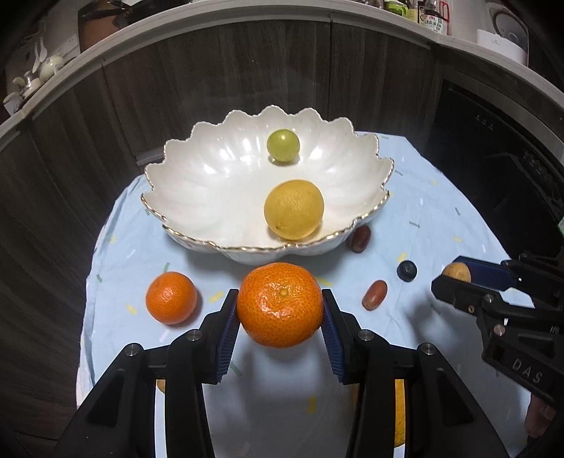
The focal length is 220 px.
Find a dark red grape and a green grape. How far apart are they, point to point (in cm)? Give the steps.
Dark red grape: pixel (361, 239), depth ≈ 21.0 cm
Green grape: pixel (283, 145), depth ≈ 27.7 cm
Offset across the image ≈ 14.9 cm
Depth offset = 27.7 − 21.0 = 6.7 cm
Straight-line distance = √(offset across the image² + depth offset²) = √(14.9² + 6.7²) = 16.3 cm
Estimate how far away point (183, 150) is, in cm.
26.6
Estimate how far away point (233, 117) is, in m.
0.30
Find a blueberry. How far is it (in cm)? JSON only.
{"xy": [406, 271], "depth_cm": 18.6}
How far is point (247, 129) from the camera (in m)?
0.31
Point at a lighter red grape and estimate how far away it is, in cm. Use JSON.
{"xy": [375, 295], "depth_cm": 17.0}
